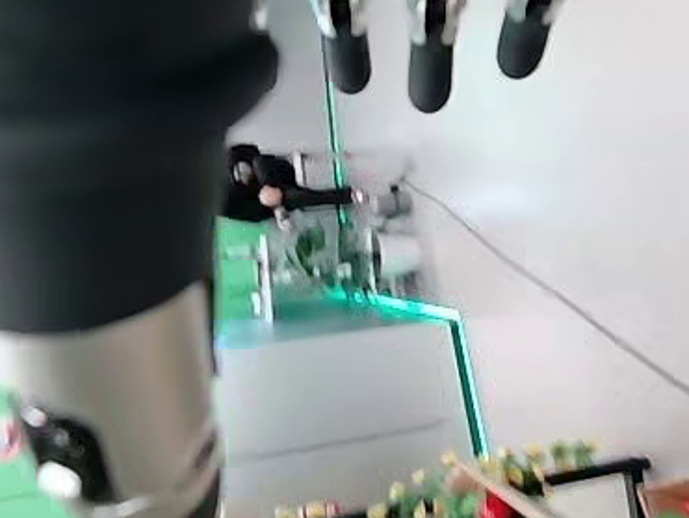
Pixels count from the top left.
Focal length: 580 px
Query: Between the surface at <49, 179> and the surface at <582, 288>, which is further from where the shot was taken?
(a) the surface at <49, 179>
(b) the surface at <582, 288>
Result: (b) the surface at <582, 288>
Query: Is the surface at <106, 466> out past 23 cm from the camera?
(a) Yes
(b) No
Result: (b) No
Query: Say the depth of the surface at <58, 110>.
(a) 14.0 cm
(b) 6.5 cm
Result: (b) 6.5 cm
